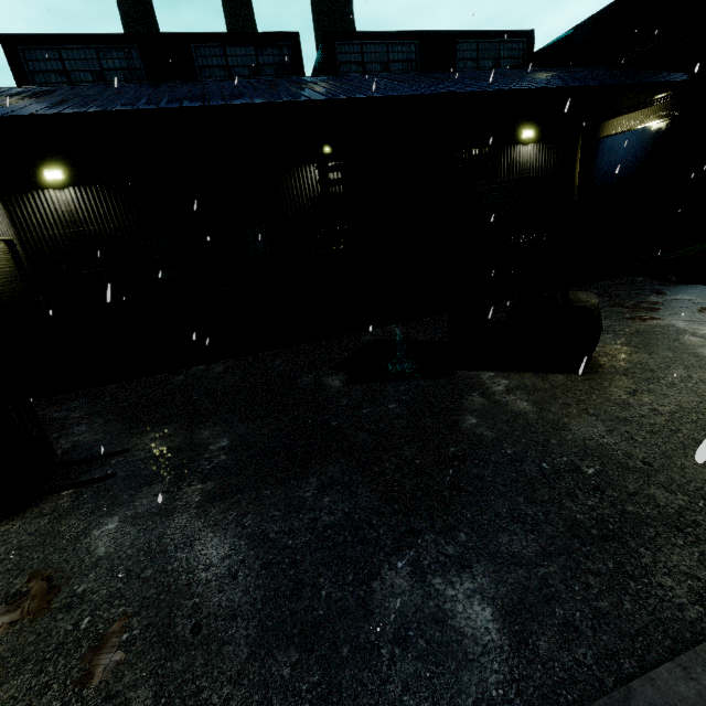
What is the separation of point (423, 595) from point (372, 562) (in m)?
0.52

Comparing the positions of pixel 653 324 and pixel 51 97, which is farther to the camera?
pixel 51 97

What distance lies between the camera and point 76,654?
275 centimetres

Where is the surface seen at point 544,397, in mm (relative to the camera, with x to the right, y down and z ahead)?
(2931, 684, 5406)

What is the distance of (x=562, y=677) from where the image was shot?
2.24m

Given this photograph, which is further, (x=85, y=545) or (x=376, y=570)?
(x=85, y=545)

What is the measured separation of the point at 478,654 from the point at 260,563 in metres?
1.94

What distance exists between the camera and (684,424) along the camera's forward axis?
4.40m

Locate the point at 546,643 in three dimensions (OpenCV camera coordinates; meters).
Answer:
(1.33, 1.99, 2.42)

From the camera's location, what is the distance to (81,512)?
4301 mm

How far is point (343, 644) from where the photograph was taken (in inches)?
101

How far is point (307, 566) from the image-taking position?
321cm

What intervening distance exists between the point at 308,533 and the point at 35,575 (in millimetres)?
2731

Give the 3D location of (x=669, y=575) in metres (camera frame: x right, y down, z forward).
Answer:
(2.45, 1.72, 2.74)

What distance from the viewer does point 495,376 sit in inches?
247

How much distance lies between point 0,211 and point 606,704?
17395 mm

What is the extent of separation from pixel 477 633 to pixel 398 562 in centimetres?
79

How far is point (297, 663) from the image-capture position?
98.4 inches

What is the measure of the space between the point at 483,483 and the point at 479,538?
2.46ft

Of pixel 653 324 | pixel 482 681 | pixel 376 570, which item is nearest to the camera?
pixel 482 681

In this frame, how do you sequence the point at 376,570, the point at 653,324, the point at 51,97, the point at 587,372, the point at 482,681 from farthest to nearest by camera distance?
the point at 51,97, the point at 653,324, the point at 587,372, the point at 376,570, the point at 482,681

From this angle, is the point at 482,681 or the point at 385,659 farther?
the point at 385,659

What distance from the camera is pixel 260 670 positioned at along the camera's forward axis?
2492 millimetres
